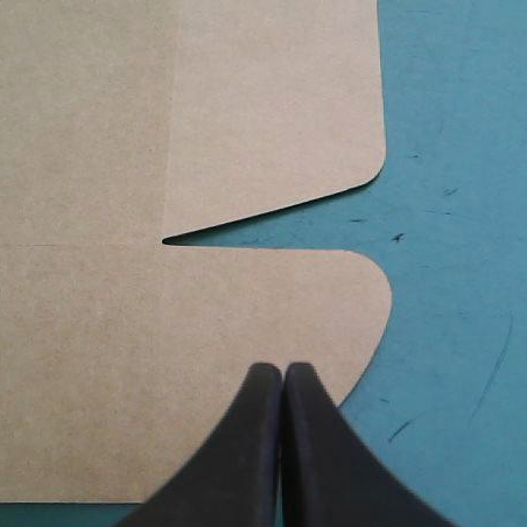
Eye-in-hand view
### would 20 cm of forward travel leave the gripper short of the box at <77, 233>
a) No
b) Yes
a)

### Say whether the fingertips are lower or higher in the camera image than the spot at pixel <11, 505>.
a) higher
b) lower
a)

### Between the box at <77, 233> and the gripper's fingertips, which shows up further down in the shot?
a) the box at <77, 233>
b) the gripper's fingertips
b)

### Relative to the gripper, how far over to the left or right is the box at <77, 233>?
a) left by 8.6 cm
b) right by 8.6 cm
a)

